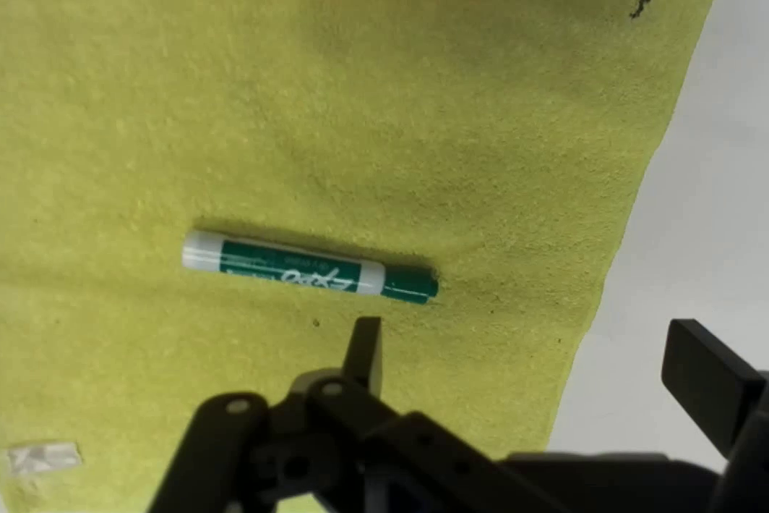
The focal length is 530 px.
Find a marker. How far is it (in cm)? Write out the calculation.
Position in the image: (218, 253)
Opposite edges: (182, 247), (438, 286)
Size in pixels = sqrt((438 - 182)^2 + (286 - 247)^2) = 259 px
True size ≈ 12.3 cm
Depth = focal length * true size / size in pixels = 530 * 12.3 / 259 = 25.2 cm
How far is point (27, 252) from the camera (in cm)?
24.6
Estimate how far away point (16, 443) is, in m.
0.289
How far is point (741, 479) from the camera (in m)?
0.081
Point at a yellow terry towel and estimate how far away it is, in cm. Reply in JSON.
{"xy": [427, 132], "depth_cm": 24.5}
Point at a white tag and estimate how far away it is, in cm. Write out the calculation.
Position in the image: (55, 456)
Opposite edges: (10, 462), (78, 452)
Size in pixels = sqrt((78 - 10)^2 + (462 - 452)^2) = 69 px
True size ≈ 3.6 cm
Depth = focal length * true size / size in pixels = 530 * 3.6 / 69 = 27.7 cm
